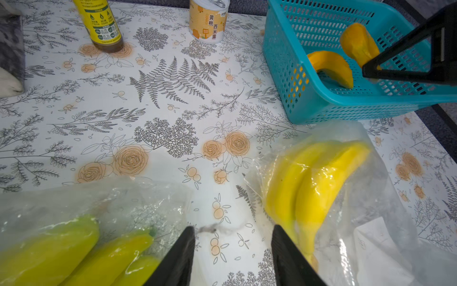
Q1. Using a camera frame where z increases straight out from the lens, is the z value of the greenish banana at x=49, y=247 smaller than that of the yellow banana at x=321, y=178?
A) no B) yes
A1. B

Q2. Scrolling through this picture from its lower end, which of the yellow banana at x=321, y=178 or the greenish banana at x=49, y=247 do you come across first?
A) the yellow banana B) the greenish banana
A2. B

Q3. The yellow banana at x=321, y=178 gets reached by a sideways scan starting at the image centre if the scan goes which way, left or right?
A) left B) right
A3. B

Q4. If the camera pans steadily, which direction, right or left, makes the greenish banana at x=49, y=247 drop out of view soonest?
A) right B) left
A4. A

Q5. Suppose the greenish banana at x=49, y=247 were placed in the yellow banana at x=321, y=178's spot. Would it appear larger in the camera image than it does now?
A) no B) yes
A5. A

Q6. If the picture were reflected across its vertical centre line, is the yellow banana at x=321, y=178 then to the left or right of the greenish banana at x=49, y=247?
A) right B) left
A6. B

